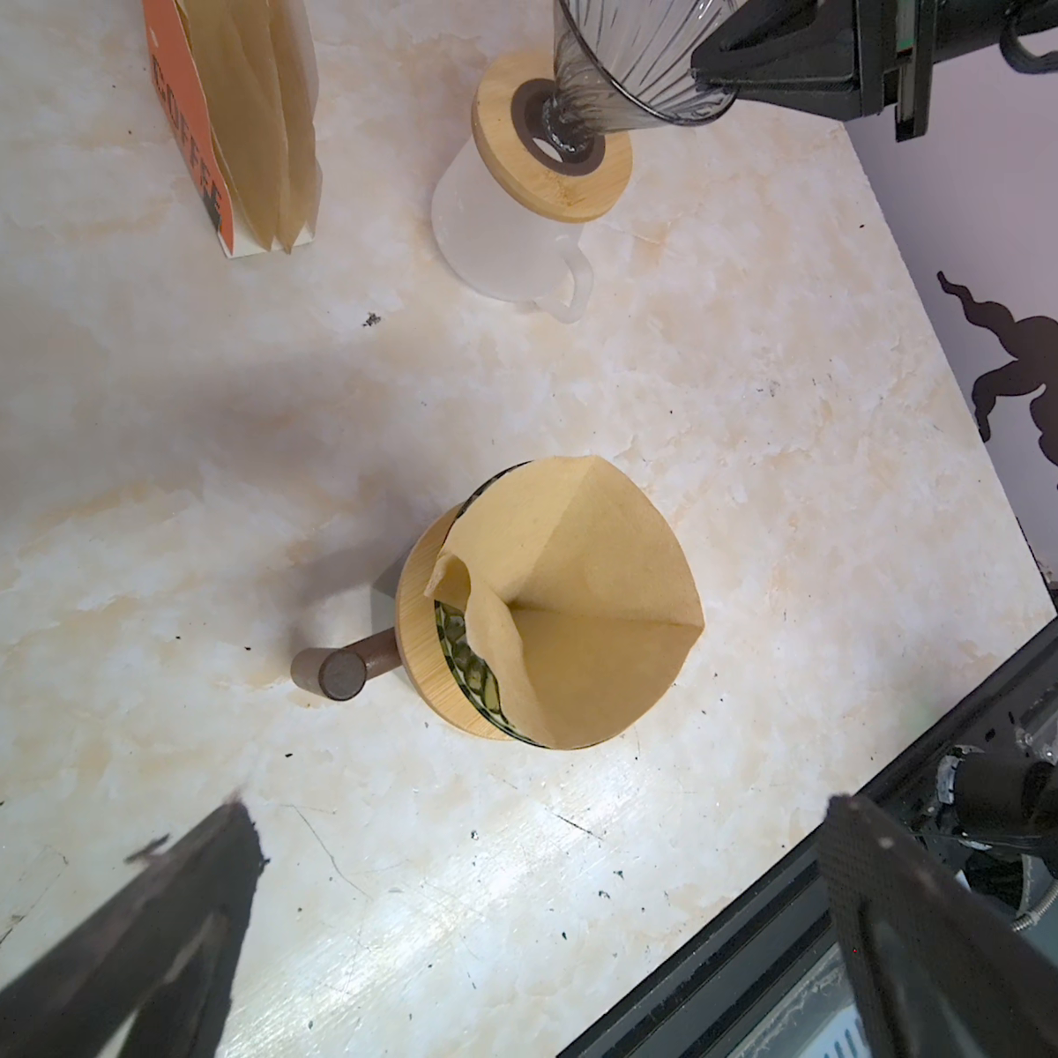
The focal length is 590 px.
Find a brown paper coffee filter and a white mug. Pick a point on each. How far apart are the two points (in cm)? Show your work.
Brown paper coffee filter: at (565, 575), depth ≈ 25.4 cm
White mug: at (512, 251), depth ≈ 37.5 cm
Offset in the image plane ≈ 18.0 cm
Depth offset = 37.5 - 25.4 = 12.1 cm
Total distance = √(offset in the image plane² + depth offset²) = √(18.0² + 12.1²) = 21.7 cm
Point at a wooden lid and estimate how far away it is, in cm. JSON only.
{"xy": [570, 196], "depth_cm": 33.6}
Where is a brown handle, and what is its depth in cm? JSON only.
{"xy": [330, 674], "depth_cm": 23.5}
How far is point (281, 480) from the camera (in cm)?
33.4
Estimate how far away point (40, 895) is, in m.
0.256
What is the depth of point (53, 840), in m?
0.262
